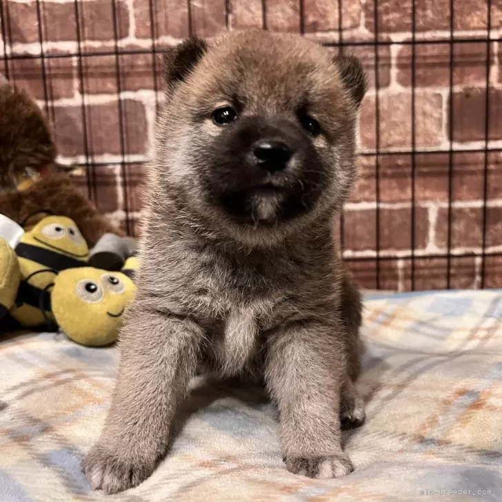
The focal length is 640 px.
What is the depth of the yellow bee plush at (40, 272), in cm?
45.1
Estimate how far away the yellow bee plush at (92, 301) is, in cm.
41.5
